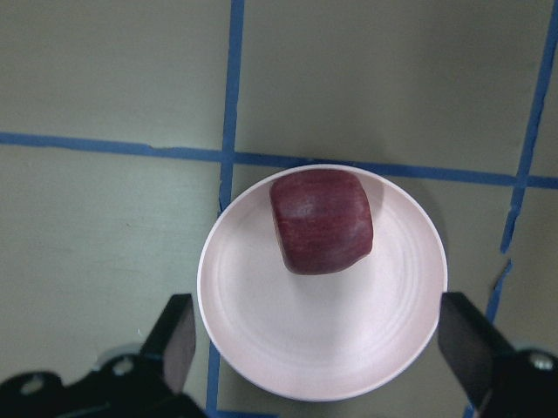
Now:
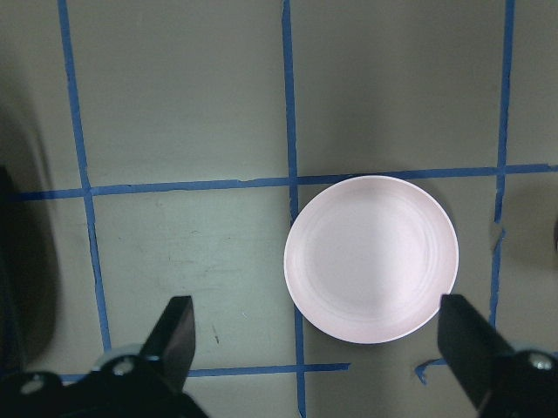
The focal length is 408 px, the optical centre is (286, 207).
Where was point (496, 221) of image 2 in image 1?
[502, 249]
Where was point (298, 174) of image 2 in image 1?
[236, 149]
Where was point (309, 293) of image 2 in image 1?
[233, 318]
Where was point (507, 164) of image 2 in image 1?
[531, 173]
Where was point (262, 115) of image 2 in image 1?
[192, 52]
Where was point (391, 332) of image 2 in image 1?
[342, 385]
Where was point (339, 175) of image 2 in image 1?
[295, 158]
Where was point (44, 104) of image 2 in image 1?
out of view
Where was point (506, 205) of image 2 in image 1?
[520, 229]
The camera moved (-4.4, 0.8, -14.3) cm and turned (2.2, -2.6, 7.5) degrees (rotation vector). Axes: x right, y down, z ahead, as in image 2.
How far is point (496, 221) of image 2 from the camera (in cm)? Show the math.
Match in image 1: (502, 249)
Lens distortion: small
Without the rotation = (502, 249) rotated by (-2.2, 2.6, -7.5) degrees = (532, 235)
Parallax in x = 532 - 496 = 36 px
Pixels from centre = 532 - 286 = 246 px
Depth = (focal length * move right - pixels from centre * move ahead) / parallax = (408 * (-4.4) - 246 * (-14.3)) / 36 = (-1795.2 - (-3517.8)) / 36 = 1722.6 / 36 = 47.8 cm
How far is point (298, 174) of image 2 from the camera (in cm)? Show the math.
Match in image 1: (236, 149)
Lens distortion: small
Without the rotation = (236, 149) rotated by (-2.2, 2.6, -7.5) degrees = (249, 171)
Parallax in x = 249 - 298 = -49 px
Pixels from centre = 249 - 286 = -37 px
Depth = (focal length * move right - pixels from centre * move ahead) / parallax = (408 * (-4.4) - (-37) * (-14.3)) / (-49) = (-1795.2 - 529.1) / (-49) = -2324.3 / (-49) = 47.4 cm
